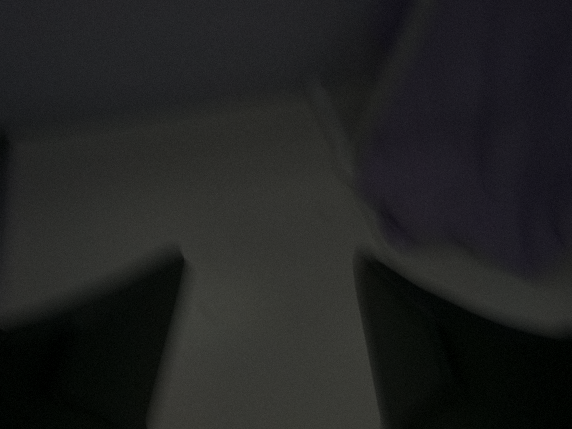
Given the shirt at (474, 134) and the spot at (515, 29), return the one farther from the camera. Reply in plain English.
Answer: The shirt at (474, 134), by depth.
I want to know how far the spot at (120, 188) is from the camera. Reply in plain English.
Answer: 57.0 cm or so.
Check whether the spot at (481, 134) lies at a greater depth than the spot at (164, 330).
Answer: yep
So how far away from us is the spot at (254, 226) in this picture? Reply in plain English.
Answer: About 55.6 cm.
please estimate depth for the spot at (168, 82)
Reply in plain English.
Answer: Roughly 61.5 cm.
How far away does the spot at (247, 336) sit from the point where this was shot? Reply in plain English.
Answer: About 48.2 cm from the camera.
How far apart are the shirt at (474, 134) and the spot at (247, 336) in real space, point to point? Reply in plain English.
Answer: About 42.9 cm.
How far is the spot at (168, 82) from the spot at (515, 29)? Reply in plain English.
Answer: Looks like 52.1 cm.
